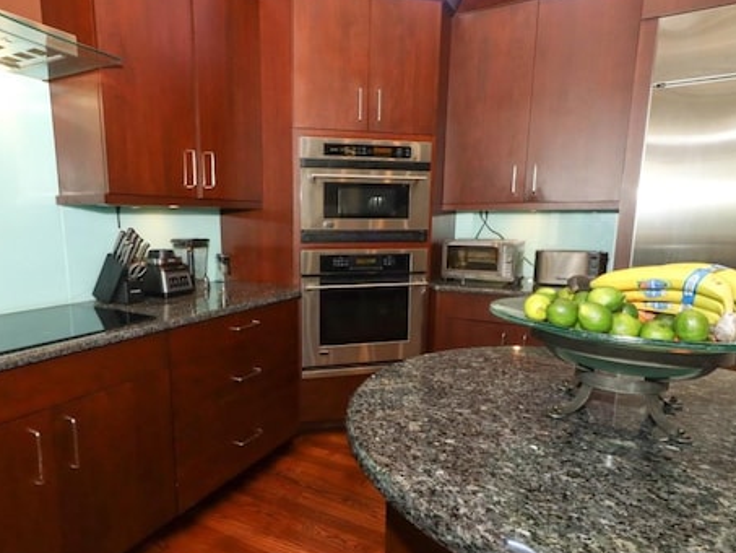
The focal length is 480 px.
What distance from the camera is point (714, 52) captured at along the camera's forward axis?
220cm

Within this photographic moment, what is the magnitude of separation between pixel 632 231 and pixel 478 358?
4.99ft

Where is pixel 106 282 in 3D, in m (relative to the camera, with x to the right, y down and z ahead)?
(-1.12, 0.03, 1.95)

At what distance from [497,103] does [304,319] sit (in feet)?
5.35

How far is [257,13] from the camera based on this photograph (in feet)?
8.06

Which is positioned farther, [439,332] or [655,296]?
[439,332]

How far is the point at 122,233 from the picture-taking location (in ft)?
6.78

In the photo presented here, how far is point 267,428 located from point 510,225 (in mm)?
1968

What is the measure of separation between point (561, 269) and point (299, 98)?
5.46ft

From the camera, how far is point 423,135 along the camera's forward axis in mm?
2701

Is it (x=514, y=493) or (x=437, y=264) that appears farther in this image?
(x=437, y=264)

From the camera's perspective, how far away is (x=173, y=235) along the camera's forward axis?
246 cm

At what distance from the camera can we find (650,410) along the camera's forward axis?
86 centimetres

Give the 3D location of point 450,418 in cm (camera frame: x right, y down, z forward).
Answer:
(15, 26, 88)

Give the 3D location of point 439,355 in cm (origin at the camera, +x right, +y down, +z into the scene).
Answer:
(19, 22, 131)

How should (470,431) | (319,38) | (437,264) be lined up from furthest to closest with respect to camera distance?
(437,264), (319,38), (470,431)

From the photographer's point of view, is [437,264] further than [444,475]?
Yes

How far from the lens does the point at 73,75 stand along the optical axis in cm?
177

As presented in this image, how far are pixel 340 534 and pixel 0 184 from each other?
73.9 inches

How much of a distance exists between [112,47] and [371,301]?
1668mm

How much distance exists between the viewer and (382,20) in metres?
2.55

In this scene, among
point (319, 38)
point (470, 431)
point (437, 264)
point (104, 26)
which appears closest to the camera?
point (470, 431)

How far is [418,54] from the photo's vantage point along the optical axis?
2.64 metres
